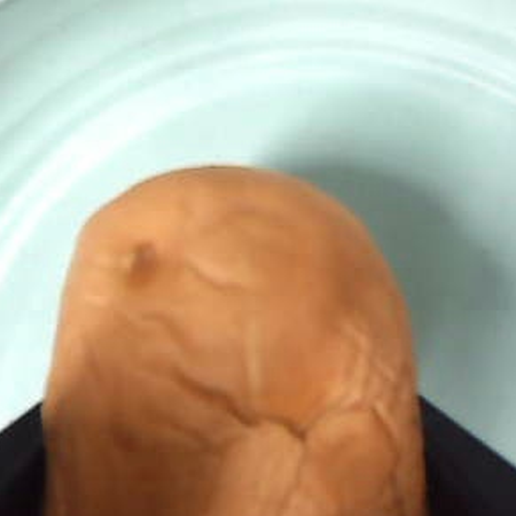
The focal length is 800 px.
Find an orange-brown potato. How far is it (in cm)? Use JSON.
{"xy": [234, 508], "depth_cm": 8.6}
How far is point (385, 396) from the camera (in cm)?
9.3
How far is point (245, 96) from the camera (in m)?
0.152
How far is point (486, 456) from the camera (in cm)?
10.1
